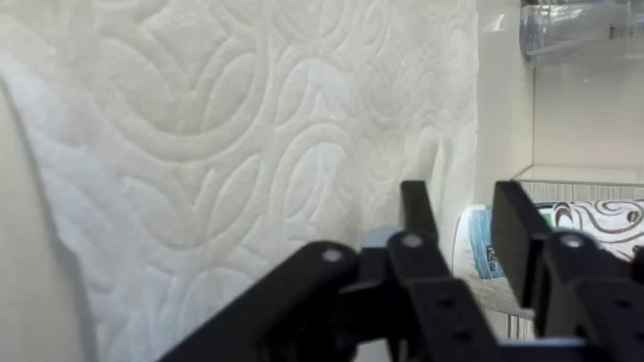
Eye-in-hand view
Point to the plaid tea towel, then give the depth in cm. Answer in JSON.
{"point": null, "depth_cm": null}
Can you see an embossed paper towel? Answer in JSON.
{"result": true}
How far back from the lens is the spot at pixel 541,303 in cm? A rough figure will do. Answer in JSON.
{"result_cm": 13}
